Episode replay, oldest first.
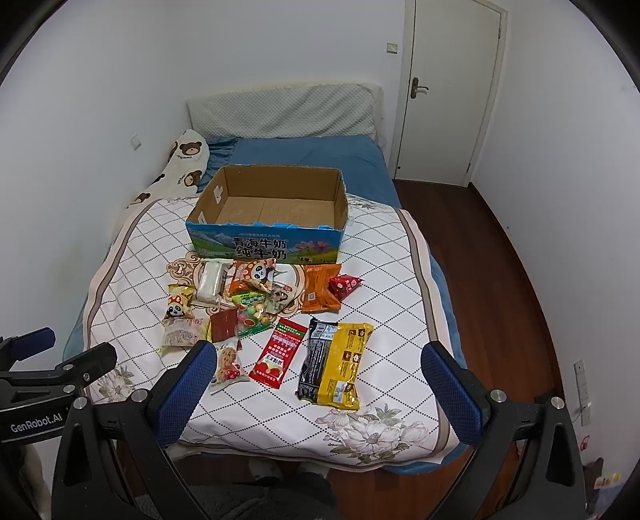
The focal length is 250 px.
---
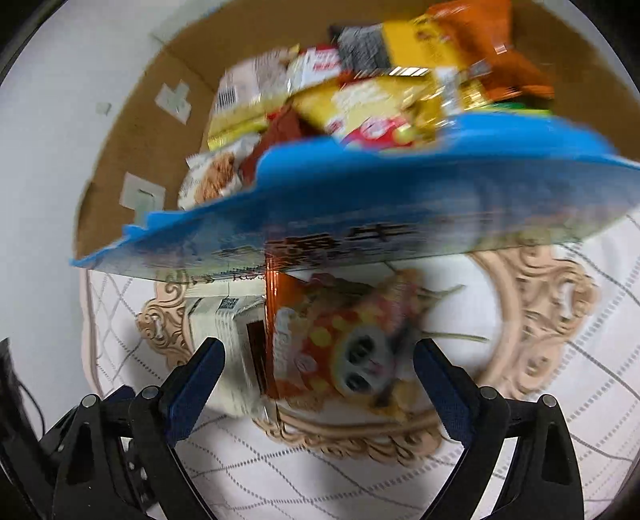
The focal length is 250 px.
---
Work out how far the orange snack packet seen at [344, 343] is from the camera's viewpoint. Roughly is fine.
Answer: 5 in
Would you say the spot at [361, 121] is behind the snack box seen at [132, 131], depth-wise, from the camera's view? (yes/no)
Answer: No
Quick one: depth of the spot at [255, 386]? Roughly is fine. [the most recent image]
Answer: 6 in
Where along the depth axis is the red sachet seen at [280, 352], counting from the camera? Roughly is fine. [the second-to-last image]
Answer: 17 in
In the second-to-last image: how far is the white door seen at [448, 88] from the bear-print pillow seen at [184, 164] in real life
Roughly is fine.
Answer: 82 in
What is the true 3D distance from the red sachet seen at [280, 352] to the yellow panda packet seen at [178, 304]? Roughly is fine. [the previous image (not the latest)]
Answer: 9 in
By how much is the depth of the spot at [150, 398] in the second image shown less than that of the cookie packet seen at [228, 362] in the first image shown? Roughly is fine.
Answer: 13 in
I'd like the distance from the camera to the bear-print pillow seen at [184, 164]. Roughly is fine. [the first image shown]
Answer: 54 in
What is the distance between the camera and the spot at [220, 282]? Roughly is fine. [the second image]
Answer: 7 in
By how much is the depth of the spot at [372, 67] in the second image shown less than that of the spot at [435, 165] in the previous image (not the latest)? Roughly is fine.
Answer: 73 in
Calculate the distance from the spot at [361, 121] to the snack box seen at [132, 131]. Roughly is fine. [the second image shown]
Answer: 7 in
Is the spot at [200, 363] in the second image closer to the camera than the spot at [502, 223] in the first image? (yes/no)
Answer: Yes
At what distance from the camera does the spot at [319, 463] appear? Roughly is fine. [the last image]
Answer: 6 in
